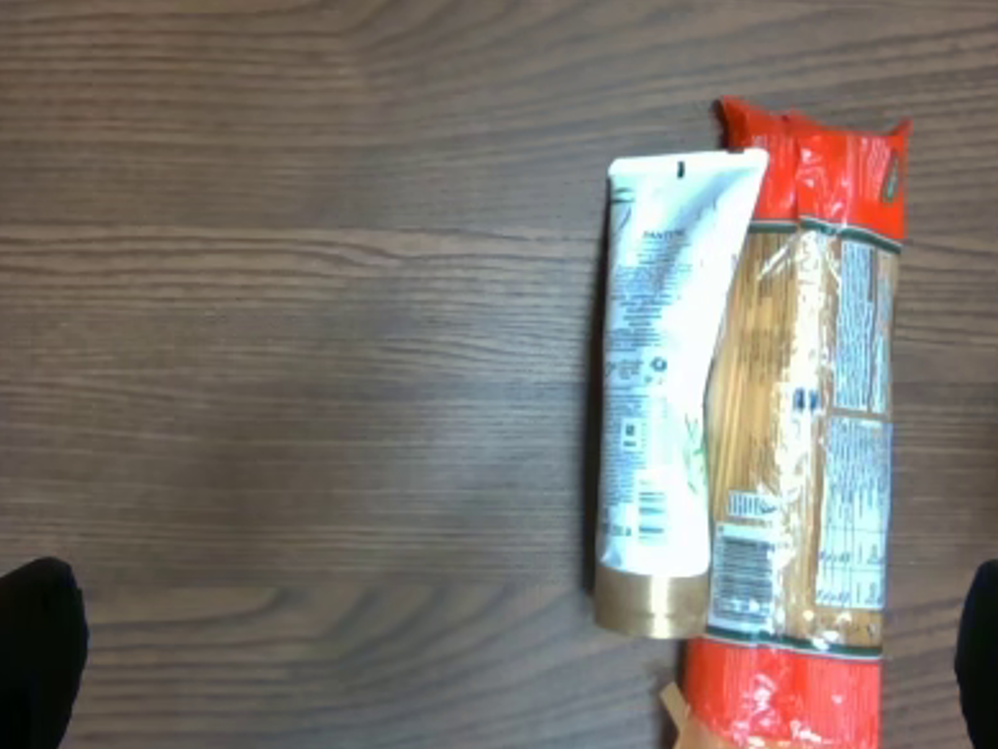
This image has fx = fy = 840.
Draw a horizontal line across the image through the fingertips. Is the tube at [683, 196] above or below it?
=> above
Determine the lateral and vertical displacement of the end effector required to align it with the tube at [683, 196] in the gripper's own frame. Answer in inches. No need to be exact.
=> right by 3 inches / down by 2 inches
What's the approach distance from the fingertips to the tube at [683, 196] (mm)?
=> ~287 millimeters
